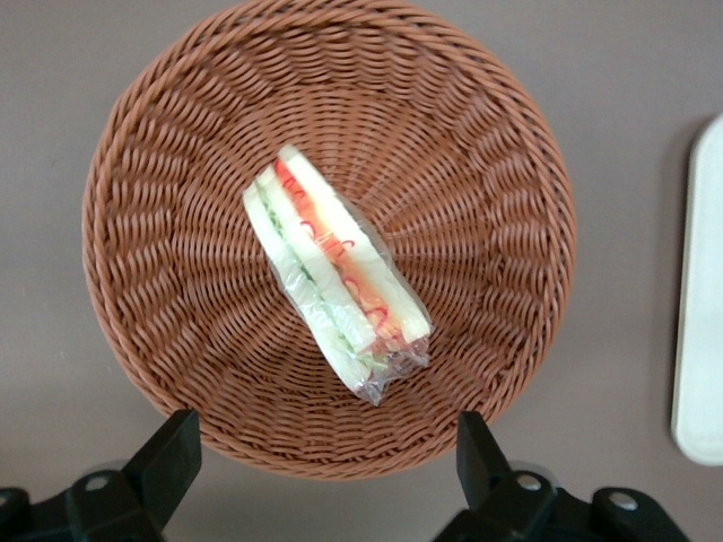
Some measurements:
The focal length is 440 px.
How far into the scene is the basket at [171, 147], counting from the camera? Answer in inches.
Roughly 10.7 in.
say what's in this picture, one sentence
A sandwich in clear wrap lies in a round brown wicker basket on a grey surface, with black gripper jaws at the bottom and part of a white object at the right edge.
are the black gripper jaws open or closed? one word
Open
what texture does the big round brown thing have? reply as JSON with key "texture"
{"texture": "woven"}
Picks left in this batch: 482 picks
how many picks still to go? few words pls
482 picks left
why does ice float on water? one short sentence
Ice is less dense than liquid water.
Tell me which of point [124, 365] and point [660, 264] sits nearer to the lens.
Point [124, 365], it seems.
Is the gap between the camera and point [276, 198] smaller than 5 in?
no
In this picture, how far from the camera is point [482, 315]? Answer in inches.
Point [482, 315] sits about 12.1 in away.
